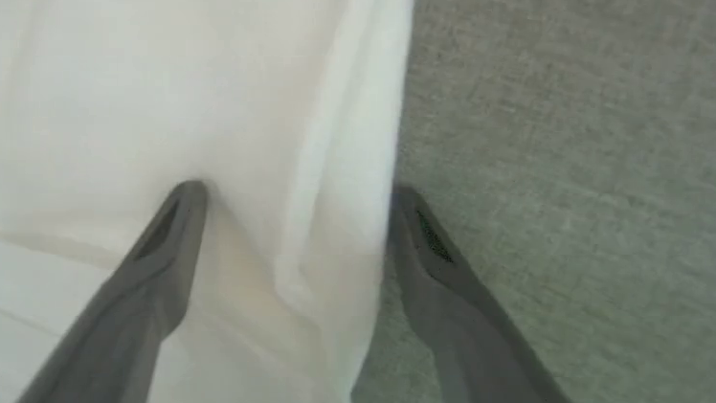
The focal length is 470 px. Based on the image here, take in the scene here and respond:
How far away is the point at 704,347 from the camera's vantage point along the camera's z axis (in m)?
0.094

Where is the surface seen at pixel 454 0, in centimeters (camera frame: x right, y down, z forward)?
(1.8, -3.8, 9.0)

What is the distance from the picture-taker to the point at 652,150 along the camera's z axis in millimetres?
89

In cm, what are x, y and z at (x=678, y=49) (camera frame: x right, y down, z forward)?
(5.4, -2.6, 8.5)

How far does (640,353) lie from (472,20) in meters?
0.068

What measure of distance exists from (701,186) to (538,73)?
3.3 cm

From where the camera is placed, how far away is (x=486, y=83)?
9.2 centimetres

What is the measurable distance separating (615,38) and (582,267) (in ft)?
0.136

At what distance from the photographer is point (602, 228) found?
94 mm

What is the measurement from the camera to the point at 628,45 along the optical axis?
0.086 meters

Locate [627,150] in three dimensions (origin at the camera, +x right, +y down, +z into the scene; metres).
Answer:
(0.047, -0.009, 0.090)

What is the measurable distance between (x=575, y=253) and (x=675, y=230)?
0.016m

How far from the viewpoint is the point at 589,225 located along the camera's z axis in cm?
9.4

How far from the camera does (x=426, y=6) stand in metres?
0.091

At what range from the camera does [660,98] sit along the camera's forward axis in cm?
8.7

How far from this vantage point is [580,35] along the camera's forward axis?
0.286 ft
